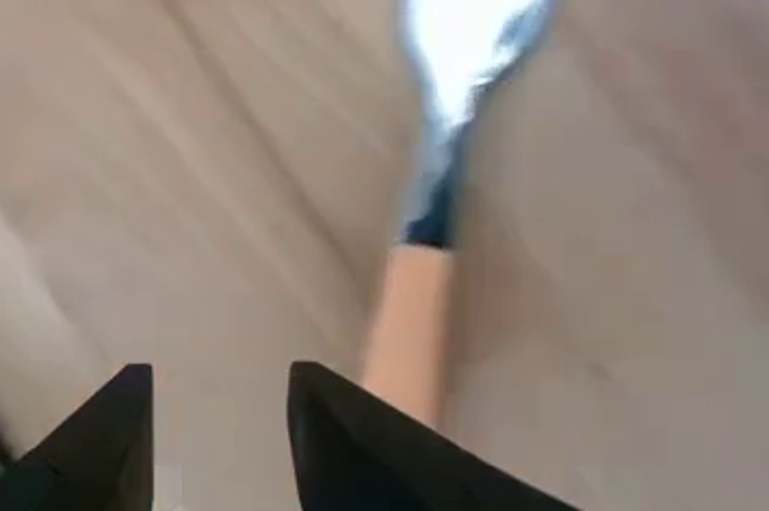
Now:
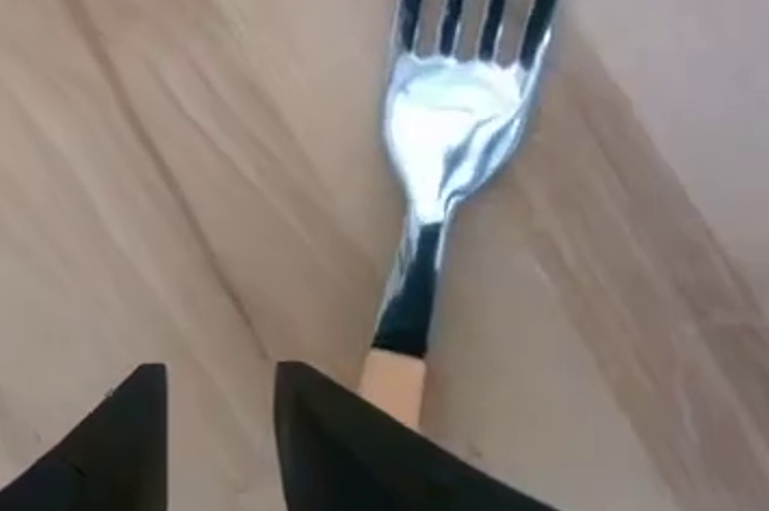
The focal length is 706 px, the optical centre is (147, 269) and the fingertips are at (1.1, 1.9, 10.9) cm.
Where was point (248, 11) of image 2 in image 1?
out of view
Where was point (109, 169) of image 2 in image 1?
[194, 122]
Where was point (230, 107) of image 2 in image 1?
[309, 42]
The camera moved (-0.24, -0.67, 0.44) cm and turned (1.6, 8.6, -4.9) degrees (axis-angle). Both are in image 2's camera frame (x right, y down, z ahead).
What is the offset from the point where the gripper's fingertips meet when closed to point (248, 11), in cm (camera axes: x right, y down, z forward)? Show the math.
Match in image 1: out of view, so can't triangulate
Depth ≈ 13.5 cm
Right of the camera = (x - centre x) * depth / focal length = (248 - 147) * 13.5 / 706 = 1.9 cm
Down from the camera = (y - centre y) * depth / focal length = (11 - 269) * 13.5 / 706 = -4.9 cm
From the fingertips = (right, down, depth) - fingertips = (1.9, -4.9, 13.5) - (1.1, 1.9, 10.9) = (0.8, -6.8, 2.6) cm
Would closing now pinch that exact spot? no
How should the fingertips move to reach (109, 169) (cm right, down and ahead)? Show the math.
Match in image 1: (194, 122)
Lens distortion: small
With the camera's turn undone = (194, 122) rotated by (-1.6, -8.6, 4.9) degrees = (99, 142)
Disparity in y = 142 - 169 = -27 px
Pixels from centre = 142 - 269 = -127 px
Depth = (focal length * move down - pixels from centre * move ahead) / disparity = (706 * (-0.67) - (-127) * 0.44) / (-27) = (-473.02 - (-55.88)) / (-27) = -417.14 / (-27) = 15.4 cm
Right of the camera = (x - centre x) * depth / focal length = (109 - 147) * 15.4 / 706 = -0.8 cm
Down from the camera = (y - centre y) * depth / focal length = (169 - 269) * 15.4 / 706 = -2.2 cm
From the fingertips = (right, down, depth) - fingertips = (-0.8, -2.2, 15.4) - (1.1, 1.9, 10.9) = (-1.9, -4.1, 4.5) cm
Would closing now pinch that exact spot? no
